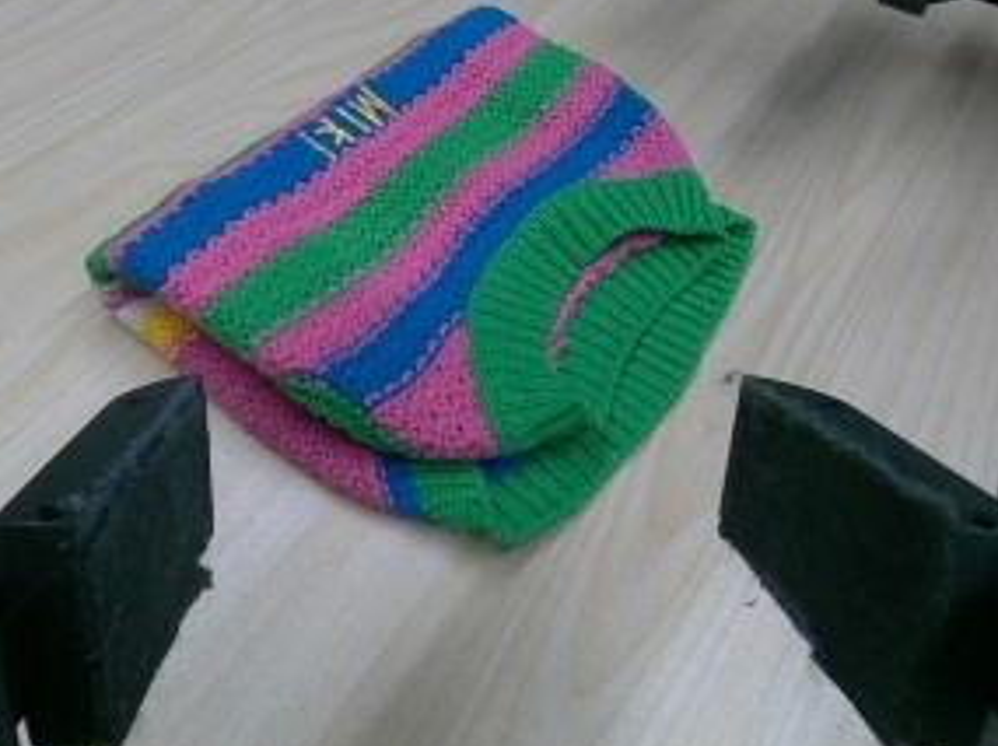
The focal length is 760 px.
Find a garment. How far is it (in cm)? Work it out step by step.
Position in the image: (435, 285)
Edge pixels: (285, 127), (647, 432)
Apparent span = sqrt((647 - 285)**2 + (432 - 127)**2) = 473 px
Real span ~ 13.1 cm
Depth = focal length * real span / apparent span = 760 * 13.1 / 473 = 21.0 cm
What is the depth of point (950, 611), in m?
0.067
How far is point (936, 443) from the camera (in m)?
0.204
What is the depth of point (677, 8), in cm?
33.2
